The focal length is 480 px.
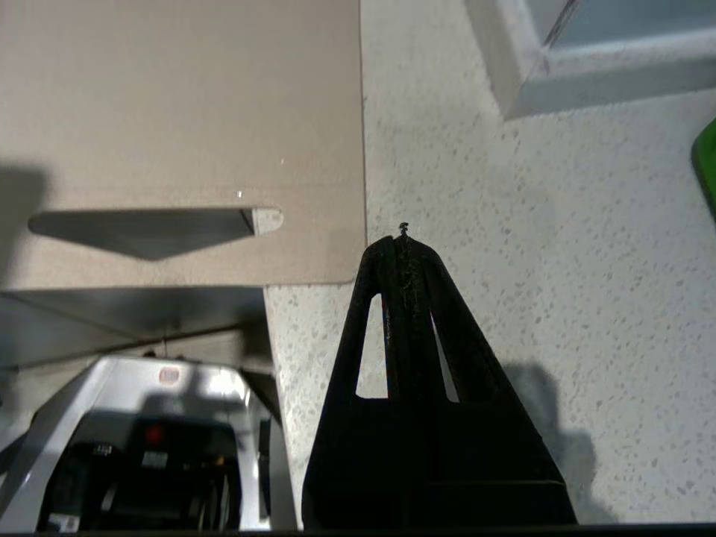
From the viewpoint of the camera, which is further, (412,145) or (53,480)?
(53,480)

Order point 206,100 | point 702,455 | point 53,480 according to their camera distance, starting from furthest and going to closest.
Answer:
point 53,480, point 206,100, point 702,455

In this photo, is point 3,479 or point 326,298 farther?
point 3,479

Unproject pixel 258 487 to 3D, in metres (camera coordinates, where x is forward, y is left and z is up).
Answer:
(0.756, 0.159, -0.346)

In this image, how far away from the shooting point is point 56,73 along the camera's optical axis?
0.326m

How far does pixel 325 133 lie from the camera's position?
31.6 centimetres

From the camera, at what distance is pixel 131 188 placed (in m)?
0.305

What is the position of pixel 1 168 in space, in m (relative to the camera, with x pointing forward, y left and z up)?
(0.307, 0.231, 0.065)

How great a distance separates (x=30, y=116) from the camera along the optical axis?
0.318 meters

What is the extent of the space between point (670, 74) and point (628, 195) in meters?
0.079

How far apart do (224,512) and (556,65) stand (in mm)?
755

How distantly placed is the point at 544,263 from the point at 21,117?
354 millimetres

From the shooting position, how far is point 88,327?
784 millimetres

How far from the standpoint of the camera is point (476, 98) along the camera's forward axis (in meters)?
0.325

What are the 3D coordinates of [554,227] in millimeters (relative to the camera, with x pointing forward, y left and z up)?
(300, -122, 26)

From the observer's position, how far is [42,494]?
681 millimetres

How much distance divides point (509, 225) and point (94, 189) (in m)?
0.264

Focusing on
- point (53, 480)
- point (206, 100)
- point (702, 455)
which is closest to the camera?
point (702, 455)

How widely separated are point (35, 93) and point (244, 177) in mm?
159

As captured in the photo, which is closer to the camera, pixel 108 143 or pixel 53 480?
pixel 108 143

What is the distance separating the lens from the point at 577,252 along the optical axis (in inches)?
11.65

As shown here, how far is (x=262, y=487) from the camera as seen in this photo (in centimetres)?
75.6

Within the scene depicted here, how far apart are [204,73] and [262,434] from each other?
0.609 meters
